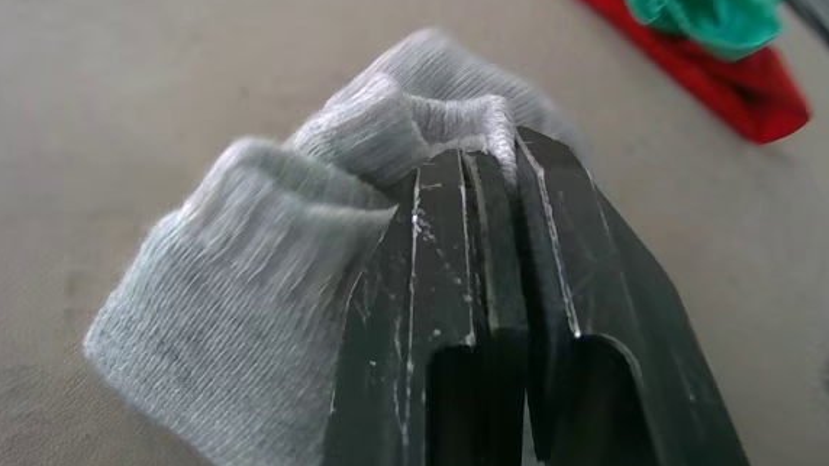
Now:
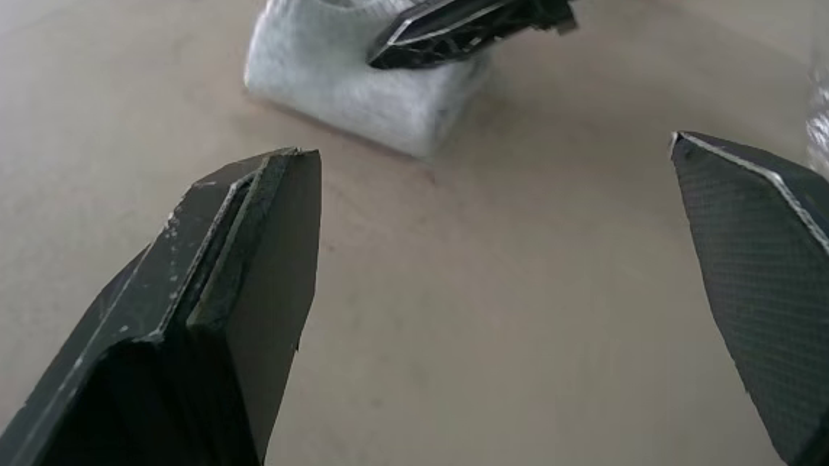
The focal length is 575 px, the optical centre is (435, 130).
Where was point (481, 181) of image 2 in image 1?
out of view
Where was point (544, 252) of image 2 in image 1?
out of view
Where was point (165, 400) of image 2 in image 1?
on the gripper
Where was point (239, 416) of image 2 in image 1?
on the gripper
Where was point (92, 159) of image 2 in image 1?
out of view
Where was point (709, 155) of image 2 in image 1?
on the gripper
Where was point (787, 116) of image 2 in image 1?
out of view
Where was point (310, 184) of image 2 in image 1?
on the gripper
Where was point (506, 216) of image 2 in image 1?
out of view
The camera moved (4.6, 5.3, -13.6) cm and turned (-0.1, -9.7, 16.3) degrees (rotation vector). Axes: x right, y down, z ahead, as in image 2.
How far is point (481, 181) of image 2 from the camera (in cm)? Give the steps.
Match in image 1: out of view, so can't triangulate
Depth by eye ~ 23.3 cm
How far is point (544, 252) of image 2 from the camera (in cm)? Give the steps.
Match in image 1: out of view, so can't triangulate
Depth by eye ~ 21.6 cm
